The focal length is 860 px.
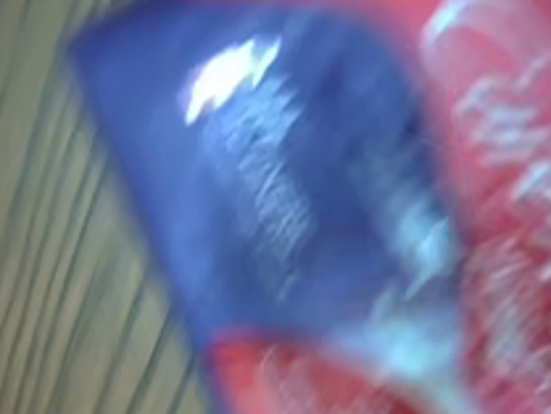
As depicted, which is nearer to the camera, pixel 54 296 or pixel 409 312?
pixel 409 312

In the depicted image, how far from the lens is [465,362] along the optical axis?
7.02 inches

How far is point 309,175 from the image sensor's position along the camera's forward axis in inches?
6.88

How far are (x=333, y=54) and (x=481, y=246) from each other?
1.82 inches

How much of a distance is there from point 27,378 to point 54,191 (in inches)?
2.19

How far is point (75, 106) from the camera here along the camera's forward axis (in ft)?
0.729

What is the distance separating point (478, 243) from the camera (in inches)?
6.86

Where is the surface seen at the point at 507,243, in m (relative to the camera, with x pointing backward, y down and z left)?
(-0.174, 0.007, -0.042)

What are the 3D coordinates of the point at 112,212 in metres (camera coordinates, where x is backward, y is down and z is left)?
(-0.226, 0.001, 0.044)

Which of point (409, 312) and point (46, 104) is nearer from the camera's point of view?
point (409, 312)

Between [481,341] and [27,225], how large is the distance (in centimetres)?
12.1

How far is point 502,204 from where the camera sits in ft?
0.566

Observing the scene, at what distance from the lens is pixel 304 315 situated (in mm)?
180

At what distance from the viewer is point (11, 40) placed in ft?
0.724

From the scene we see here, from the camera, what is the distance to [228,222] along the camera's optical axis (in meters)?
0.179

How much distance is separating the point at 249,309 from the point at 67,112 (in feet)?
0.260

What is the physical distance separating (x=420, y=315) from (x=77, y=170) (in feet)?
0.323

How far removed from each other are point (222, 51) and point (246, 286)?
49mm

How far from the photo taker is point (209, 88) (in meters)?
0.174

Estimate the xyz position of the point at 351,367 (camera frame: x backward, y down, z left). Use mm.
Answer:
(-181, 33, -14)
